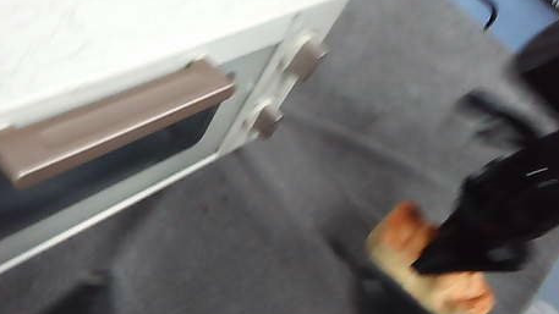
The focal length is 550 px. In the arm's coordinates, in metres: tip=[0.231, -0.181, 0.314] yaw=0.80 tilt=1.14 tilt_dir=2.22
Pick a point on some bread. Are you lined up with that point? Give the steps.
Bread: at (455, 295)
Going straight down, the gripper lands: below the image
Offset right in the image ~ 0.264 m
Offset up in the image ~ 0.163 m
Image right, in the arm's axes = (cos(yaw), sin(yaw)) = (cos(0.80), sin(0.80)) = (0.697, 0.717)
Image up, in the arm's axes = (-sin(yaw), cos(yaw)) = (-0.717, 0.697)
Move = offset right * image right + offset up * image up = 0.264 * (0.697, 0.717) + 0.163 * (-0.717, 0.697) = (0.067, 0.303) m
Target = tip + move = (0.231, -0.181) + (0.067, 0.303) = (0.298, 0.122) m
Length of the move = sqrt(0.067**2 + 0.303**2) = 0.310 m
Lined up (within 0.02 m)? 0.310 >= 0.02, so no
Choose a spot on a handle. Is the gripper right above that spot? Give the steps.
Handle: at (109, 121)
Going straight down, the gripper lands: below the image
Offset right in the image ~ -0.036 m
Offset up in the image ~ 0.130 m
Image right, in the arm's axes = (cos(yaw), sin(yaw)) = (cos(0.80), sin(0.80)) = (0.697, 0.717)
Image up, in the arm's axes = (-sin(yaw), cos(yaw)) = (-0.717, 0.697)
Move = offset right * image right + offset up * image up = -0.036 * (0.697, 0.717) + 0.130 * (-0.717, 0.697) = (-0.118, 0.065) m
Target = tip + move = (0.231, -0.181) + (-0.118, 0.065) = (0.113, -0.116) m
Length of the move = sqrt((-0.118)**2 + 0.065**2) = 0.135 m
Lined up (within 0.02 m)? 0.135 >= 0.02, so no
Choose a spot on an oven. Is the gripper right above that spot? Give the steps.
Oven: at (53, 16)
Going straight down, the gripper lands: below the image
Offset right in the image ~ -0.072 m
Offset up in the image ~ 0.176 m
Image right, in the arm's axes = (cos(yaw), sin(yaw)) = (cos(0.80), sin(0.80)) = (0.697, 0.717)
Image up, in the arm's axes = (-sin(yaw), cos(yaw)) = (-0.717, 0.697)
Move = offset right * image right + offset up * image up = -0.072 * (0.697, 0.717) + 0.176 * (-0.717, 0.697) = (-0.176, 0.071) m
Target = tip + move = (0.231, -0.181) + (-0.176, 0.071) = (0.055, -0.110) m
Length of the move = sqrt((-0.176)**2 + 0.071**2) = 0.190 m
Lined up (within 0.02 m)? 0.190 >= 0.02, so no
